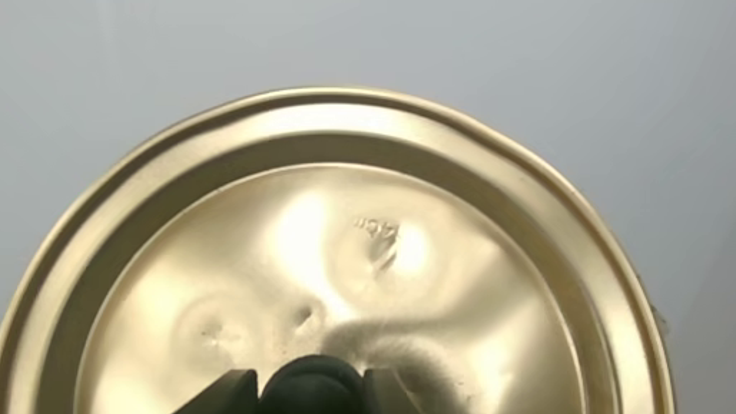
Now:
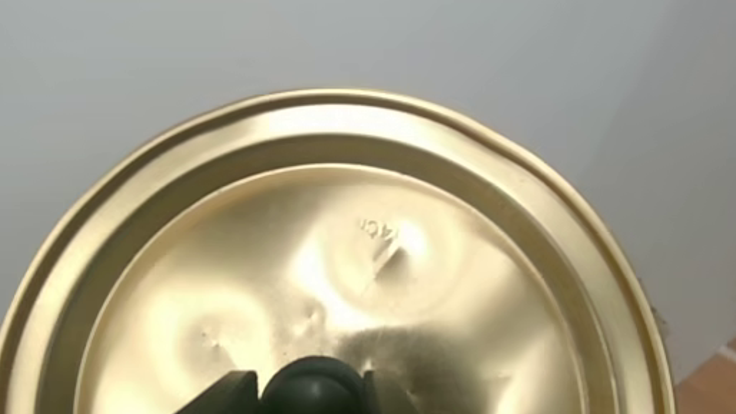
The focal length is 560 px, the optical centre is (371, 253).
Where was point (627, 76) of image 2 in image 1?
[733, 201]
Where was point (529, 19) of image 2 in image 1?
[628, 157]
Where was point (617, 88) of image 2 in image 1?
[723, 213]
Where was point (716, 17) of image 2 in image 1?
out of view
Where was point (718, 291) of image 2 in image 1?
out of view
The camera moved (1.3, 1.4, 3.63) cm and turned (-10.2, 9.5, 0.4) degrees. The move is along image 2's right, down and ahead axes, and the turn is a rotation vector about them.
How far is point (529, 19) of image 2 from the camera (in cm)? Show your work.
Same point in image 1: (628, 157)
Lens distortion: small
Without the rotation = (628, 157) rotated by (10.2, -9.5, -0.4) degrees = (531, 58)
Disparity in y = 58 − 19 = 39 px
Pixels from centre = 58 − 253 = -195 px
Depth = (focal length × move down − pixels from centre × move ahead) / disparity = (560 × 1.4 − (-195) × 3.63) / 39 = (784 − (-707.85)) / 39 = 1491.85 / 39 = 38.3 cm
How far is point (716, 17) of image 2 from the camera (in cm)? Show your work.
Same point in image 1: out of view, so can't triangulate
Estimated depth ≈ 44.9 cm
